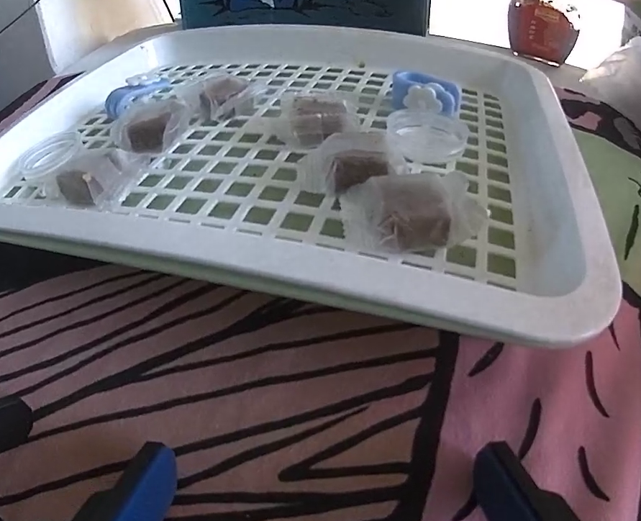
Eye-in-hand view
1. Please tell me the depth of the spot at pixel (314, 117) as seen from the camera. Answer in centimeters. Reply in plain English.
It's 20.0 centimetres away.
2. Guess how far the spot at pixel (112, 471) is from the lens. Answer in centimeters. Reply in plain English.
That's 11.0 centimetres.
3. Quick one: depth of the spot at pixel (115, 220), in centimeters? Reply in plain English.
About 13.2 centimetres.
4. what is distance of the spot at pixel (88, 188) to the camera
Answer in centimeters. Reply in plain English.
It's about 17.6 centimetres away.
